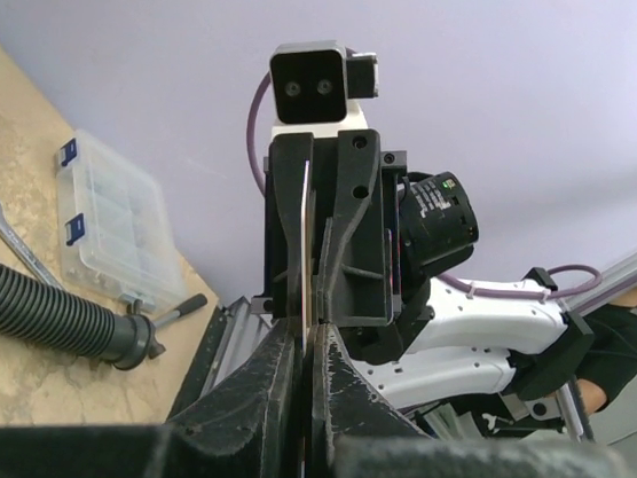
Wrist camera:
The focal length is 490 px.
Based on this photo, what's the distance between the point at (178, 18) and the point at (130, 169)? Give it in metres.
Answer:
About 0.20 metres.
between the point at (130, 169) and the point at (69, 406) which is further from camera
Answer:
The point at (130, 169) is the farther one.
Which is the more distant of the point at (62, 329) and the point at (485, 68)?
Answer:
The point at (485, 68) is the farther one.
Depth-wise, which is further back, the point at (178, 18) or the point at (2, 351)?
Answer:
That would be the point at (178, 18).
Give the 3D distance separating the point at (278, 477) and the point at (485, 68). Give it in metres.
Answer:
That's roughly 0.66 metres.
Let me know the depth of the point at (278, 477). Give it in metres.
Answer:
It's 0.08 metres away.
